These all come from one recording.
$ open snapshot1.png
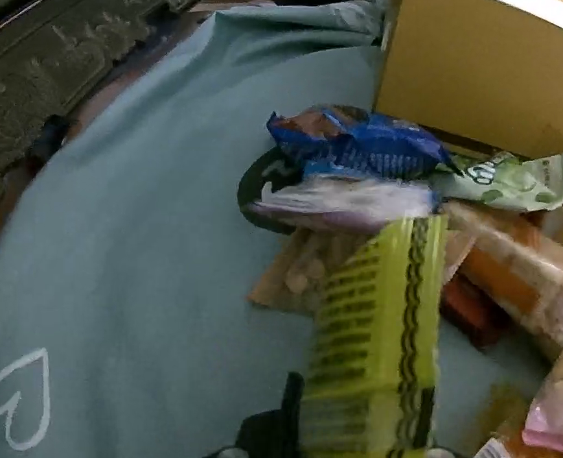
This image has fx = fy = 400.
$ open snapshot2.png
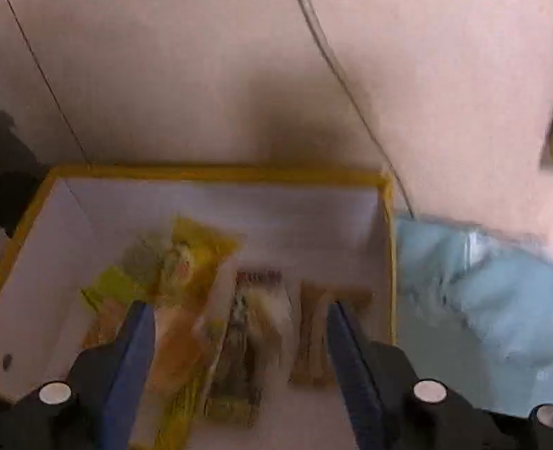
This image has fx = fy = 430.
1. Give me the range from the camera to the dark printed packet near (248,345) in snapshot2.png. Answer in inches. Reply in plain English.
14.3 in from the camera.
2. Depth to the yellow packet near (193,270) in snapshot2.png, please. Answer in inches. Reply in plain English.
14.9 in, roughly.
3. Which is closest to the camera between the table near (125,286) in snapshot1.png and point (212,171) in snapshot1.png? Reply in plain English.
The table near (125,286) in snapshot1.png is in front.
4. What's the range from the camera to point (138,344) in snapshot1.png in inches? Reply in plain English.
Somewhere near 6.7 in.
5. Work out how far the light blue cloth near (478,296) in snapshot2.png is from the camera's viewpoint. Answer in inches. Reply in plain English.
It's 14.4 in away.
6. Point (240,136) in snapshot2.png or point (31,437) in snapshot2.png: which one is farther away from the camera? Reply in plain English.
Point (240,136) in snapshot2.png, I'd say.
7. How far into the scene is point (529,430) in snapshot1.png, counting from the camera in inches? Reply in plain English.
4.2 in, roughly.
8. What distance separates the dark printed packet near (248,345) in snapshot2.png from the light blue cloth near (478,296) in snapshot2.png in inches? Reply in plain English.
It's about 8.5 in.
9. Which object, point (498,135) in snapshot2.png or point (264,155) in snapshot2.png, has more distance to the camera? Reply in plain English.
Point (264,155) in snapshot2.png, I'd say.
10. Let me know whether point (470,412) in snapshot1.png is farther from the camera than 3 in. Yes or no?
yes
